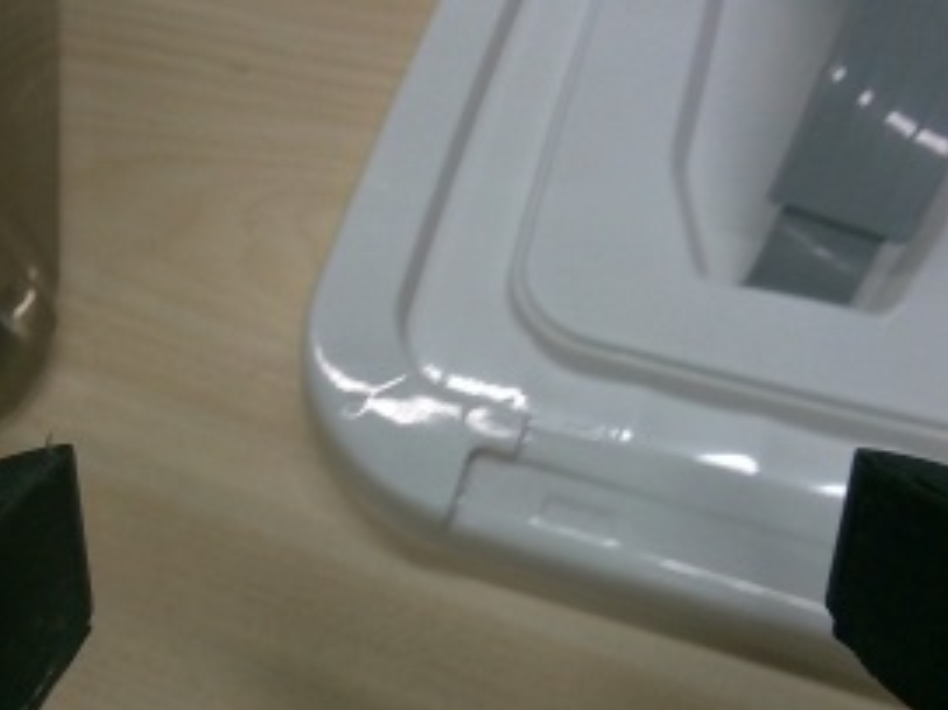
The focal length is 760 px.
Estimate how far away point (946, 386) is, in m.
0.126
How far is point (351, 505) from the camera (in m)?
0.136
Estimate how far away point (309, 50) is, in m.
0.191
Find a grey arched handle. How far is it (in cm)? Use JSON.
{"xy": [904, 78], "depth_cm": 12.1}
